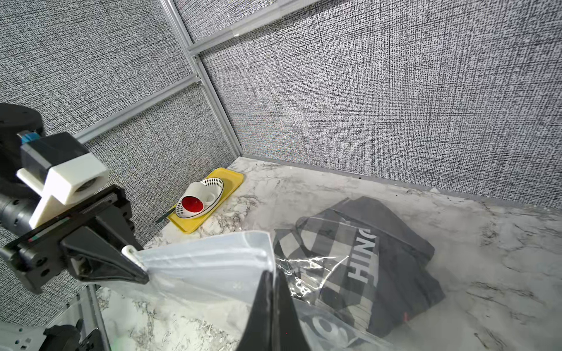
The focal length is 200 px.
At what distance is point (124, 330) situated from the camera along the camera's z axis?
20.06 inches

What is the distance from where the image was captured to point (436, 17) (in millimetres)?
359

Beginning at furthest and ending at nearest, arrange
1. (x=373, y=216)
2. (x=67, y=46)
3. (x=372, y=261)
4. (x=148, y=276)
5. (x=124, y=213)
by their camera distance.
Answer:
1. (x=67, y=46)
2. (x=373, y=216)
3. (x=372, y=261)
4. (x=124, y=213)
5. (x=148, y=276)

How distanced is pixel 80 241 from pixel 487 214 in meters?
0.695

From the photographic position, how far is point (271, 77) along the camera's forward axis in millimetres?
683

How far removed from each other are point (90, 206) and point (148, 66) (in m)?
0.729

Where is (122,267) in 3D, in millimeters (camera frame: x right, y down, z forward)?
(-155, 92, 201)

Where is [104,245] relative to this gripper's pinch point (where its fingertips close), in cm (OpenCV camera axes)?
(-17.4, 2.1, 10.6)

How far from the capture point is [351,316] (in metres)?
0.372

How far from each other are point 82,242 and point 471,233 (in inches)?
25.27

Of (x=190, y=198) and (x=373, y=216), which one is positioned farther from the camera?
(x=190, y=198)

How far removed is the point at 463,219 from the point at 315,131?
44.5 centimetres

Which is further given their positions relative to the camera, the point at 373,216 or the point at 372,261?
the point at 373,216

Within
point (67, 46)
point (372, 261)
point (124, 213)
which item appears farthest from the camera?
point (67, 46)

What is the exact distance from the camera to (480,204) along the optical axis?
448 mm

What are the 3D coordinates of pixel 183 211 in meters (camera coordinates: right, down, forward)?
(-0.352, 0.147, 0.768)

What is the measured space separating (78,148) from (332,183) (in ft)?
2.025

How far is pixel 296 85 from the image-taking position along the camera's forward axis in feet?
2.105

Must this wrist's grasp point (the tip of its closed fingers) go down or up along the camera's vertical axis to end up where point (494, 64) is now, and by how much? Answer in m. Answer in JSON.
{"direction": "up", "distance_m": 0.226}

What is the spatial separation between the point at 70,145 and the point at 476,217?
2.220ft

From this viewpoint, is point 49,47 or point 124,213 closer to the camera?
point 124,213

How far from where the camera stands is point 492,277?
0.349 m

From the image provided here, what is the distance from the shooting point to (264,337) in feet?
0.194

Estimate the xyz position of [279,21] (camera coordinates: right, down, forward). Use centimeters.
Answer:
(1.7, -38.9, 55.2)

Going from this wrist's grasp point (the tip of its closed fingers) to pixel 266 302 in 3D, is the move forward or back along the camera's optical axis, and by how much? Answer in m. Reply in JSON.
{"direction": "back", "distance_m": 0.023}

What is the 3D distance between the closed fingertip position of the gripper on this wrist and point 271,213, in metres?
0.563

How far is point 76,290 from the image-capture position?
2.217 ft
